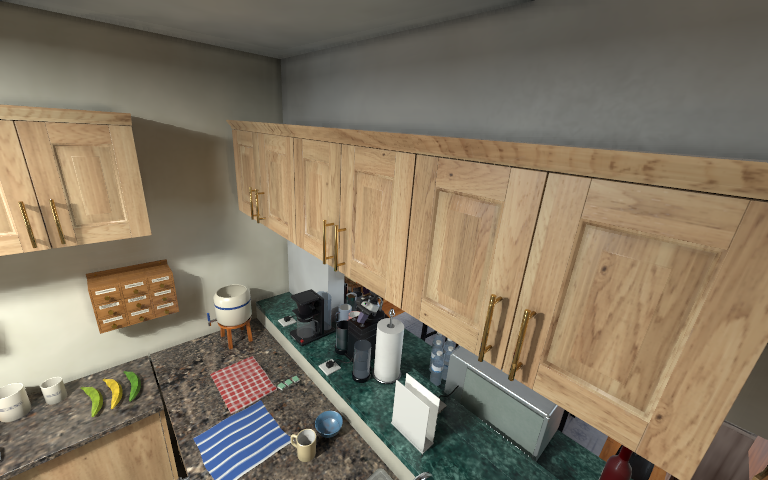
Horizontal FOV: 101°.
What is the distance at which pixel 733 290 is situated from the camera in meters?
0.430

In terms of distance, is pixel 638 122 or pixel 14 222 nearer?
pixel 638 122

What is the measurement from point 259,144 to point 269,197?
250 mm

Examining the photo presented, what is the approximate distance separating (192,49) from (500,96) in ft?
4.999

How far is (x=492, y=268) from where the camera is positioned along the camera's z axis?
0.695 metres

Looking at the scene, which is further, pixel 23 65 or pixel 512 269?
pixel 23 65

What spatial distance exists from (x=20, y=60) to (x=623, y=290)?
2078mm

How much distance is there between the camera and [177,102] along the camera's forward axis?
1.579 meters

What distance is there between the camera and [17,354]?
4.747ft

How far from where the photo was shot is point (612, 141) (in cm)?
76.6

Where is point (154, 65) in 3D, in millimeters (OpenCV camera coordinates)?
(-1079, -820, 1480)

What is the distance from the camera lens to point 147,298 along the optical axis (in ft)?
5.312

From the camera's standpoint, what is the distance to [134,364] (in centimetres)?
174.3

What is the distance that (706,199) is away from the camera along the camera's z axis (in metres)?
0.434

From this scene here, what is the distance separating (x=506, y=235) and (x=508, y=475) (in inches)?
41.39

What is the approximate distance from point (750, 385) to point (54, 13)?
2459 millimetres

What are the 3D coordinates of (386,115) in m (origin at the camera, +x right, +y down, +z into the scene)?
(0.010, -0.515, 1.303)

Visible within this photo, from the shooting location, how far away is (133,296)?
62.15 inches

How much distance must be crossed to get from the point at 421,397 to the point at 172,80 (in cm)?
186.7

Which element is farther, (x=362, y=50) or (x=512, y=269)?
(x=362, y=50)

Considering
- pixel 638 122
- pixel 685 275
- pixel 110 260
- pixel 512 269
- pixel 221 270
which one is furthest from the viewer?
pixel 221 270

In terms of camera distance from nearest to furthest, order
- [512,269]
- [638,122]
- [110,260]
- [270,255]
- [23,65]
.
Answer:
[512,269] → [638,122] → [23,65] → [110,260] → [270,255]

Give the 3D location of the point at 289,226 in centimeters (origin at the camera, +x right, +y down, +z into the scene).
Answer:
(-42.1, -6.0, 140.4)
